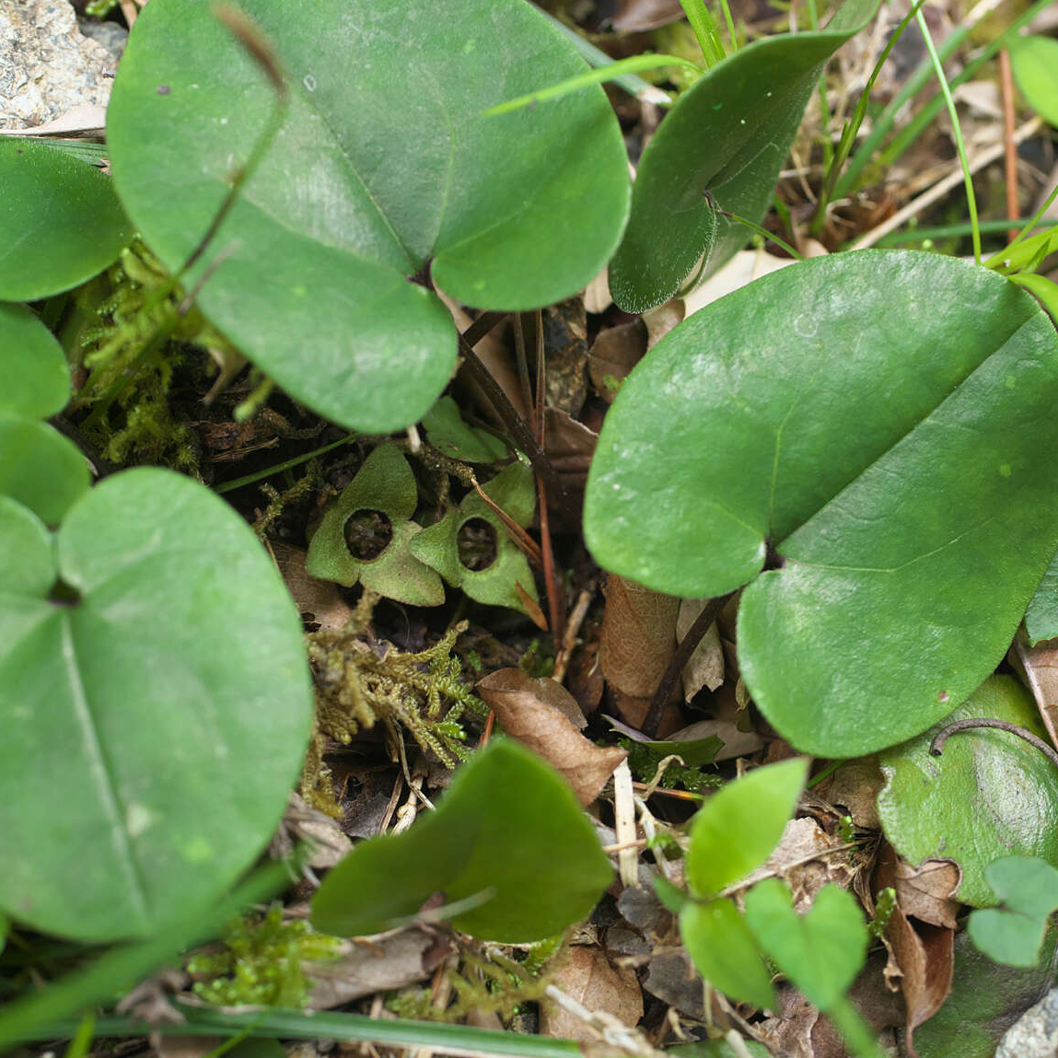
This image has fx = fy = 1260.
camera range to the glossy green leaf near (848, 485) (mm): 181
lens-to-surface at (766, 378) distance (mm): 178
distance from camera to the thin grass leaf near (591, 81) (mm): 166
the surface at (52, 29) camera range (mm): 219
